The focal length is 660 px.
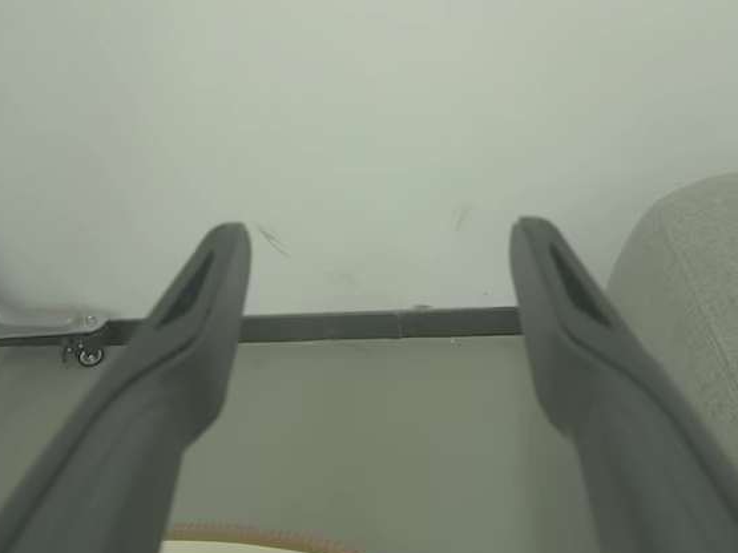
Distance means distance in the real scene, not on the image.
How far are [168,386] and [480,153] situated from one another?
75.3 cm

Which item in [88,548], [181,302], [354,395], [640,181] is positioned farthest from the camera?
[354,395]

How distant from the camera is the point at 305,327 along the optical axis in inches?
39.14

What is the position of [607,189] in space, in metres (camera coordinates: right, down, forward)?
(0.286, -0.106, 0.802)

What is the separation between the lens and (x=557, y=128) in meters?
0.765

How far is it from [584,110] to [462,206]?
0.188 meters

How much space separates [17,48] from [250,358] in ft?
1.746

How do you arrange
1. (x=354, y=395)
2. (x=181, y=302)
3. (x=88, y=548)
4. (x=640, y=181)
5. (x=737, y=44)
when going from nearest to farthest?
1. (x=88, y=548)
2. (x=181, y=302)
3. (x=737, y=44)
4. (x=640, y=181)
5. (x=354, y=395)

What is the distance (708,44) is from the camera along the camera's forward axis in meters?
0.686

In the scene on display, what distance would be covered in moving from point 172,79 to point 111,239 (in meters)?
0.285

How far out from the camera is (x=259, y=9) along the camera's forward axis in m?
0.735

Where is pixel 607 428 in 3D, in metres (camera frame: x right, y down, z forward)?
(0.027, 0.017, 0.077)

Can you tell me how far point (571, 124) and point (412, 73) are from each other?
0.631ft

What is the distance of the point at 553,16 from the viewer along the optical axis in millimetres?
693

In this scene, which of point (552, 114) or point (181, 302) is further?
point (552, 114)

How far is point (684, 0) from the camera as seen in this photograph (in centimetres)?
66.3

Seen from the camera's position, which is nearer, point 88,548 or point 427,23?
point 88,548

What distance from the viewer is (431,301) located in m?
0.936

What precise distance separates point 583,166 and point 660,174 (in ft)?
0.288

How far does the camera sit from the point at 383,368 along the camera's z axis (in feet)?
3.039

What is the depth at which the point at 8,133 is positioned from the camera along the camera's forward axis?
0.881 m

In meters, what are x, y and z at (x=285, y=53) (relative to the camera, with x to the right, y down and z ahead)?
(-0.101, -0.265, 0.761)

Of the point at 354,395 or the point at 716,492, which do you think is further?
the point at 354,395
